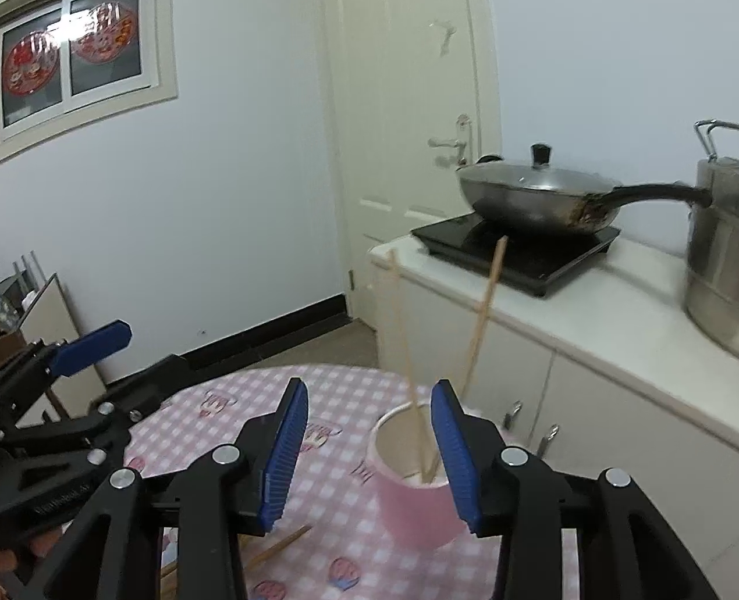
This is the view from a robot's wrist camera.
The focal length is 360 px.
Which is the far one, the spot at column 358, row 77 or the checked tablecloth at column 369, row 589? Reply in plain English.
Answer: The spot at column 358, row 77, I'd say.
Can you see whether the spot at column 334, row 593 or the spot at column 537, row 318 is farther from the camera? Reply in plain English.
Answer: It would be the spot at column 537, row 318.
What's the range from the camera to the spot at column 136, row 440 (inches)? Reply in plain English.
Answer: Roughly 14.3in from the viewpoint.
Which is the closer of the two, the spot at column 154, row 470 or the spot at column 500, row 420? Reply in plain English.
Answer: Closer: the spot at column 154, row 470
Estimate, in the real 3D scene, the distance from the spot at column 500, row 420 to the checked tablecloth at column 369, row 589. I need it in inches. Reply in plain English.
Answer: Estimated: 14.1in.
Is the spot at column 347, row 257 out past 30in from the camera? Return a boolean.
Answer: True
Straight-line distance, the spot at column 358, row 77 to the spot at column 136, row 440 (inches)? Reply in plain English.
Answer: Around 55.6in.
